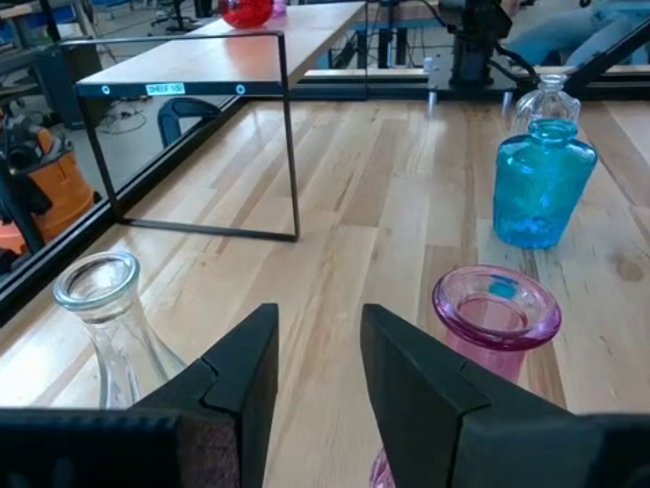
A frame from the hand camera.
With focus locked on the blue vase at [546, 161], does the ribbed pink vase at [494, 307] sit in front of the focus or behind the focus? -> in front of the focus
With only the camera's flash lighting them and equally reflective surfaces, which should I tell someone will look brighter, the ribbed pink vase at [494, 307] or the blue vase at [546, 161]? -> the ribbed pink vase
